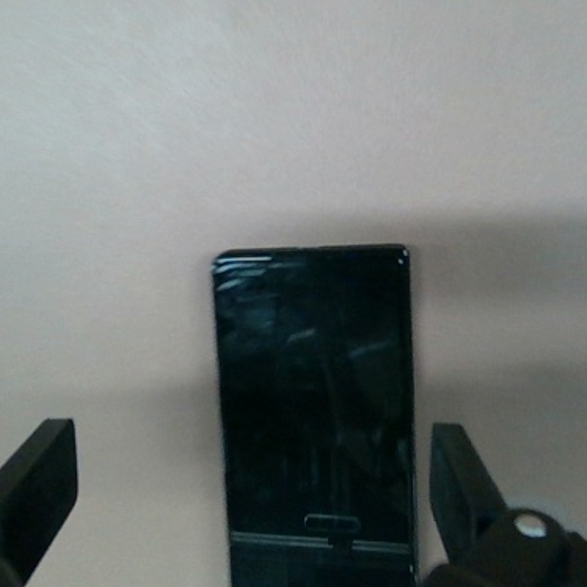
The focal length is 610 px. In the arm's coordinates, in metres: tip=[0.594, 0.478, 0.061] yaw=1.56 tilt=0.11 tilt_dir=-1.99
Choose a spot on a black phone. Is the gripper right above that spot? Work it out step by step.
Black phone: pixel (311, 320)
Spot straight below the gripper: (281, 375)
Offset right in the image ≈ 0.011 m
Offset up in the image ≈ 0.019 m
Image right, in the arm's axes = (cos(yaw), sin(yaw)) = (cos(1.56), sin(1.56)) = (0.011, 1.000)
Image up, in the arm's axes = (-sin(yaw), cos(yaw)) = (-1.000, 0.011)
Move = offset right × image right + offset up × image up = 0.011 × (0.011, 1.000) + 0.019 × (-1.000, 0.011) = (-0.019, 0.011) m
Target = tip + move = (0.594, 0.478) + (-0.019, 0.011) = (0.575, 0.489) m
Length of the move = √((-0.019)² + 0.011²) = 0.022 m
Lined up (within 0.02 m)? 0.022 ≥ 0.02, so no
